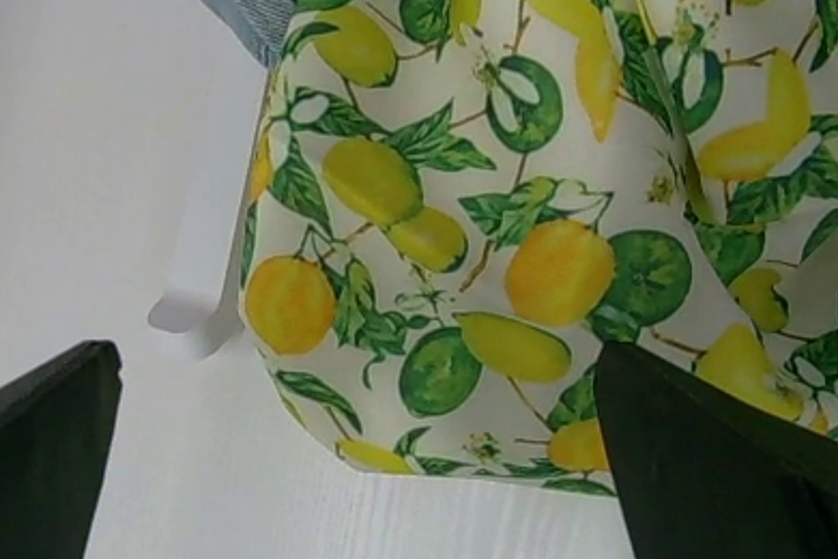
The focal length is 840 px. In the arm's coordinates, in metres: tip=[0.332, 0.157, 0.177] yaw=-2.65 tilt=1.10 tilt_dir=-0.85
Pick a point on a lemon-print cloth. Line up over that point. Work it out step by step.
Lemon-print cloth: at (615, 244)
Where the gripper would land: (433, 369)
Gap right in the picture: about 0.043 m
Gap up in the picture: about 0.023 m
Picture right, in the arm's axes = (cos(yaw), sin(yaw)) = (cos(-2.65), sin(-2.65)) = (-0.882, -0.472)
Picture up, in the arm's axes = (-sin(yaw), cos(yaw)) = (0.472, -0.882)
Move = gap right * picture right + gap up * picture up = 0.043 * (-0.882, -0.472) + 0.023 * (0.472, -0.882) = (-0.027, -0.041) m
Goal = tip + move = (0.332, 0.157) + (-0.027, -0.041) = (0.305, 0.116) m
Distance to move = sqrt((-0.027)^2 + (-0.041)^2) = 0.049 m
Lined up to begin with (within 0.02 m)? 0.049 >= 0.02, so no
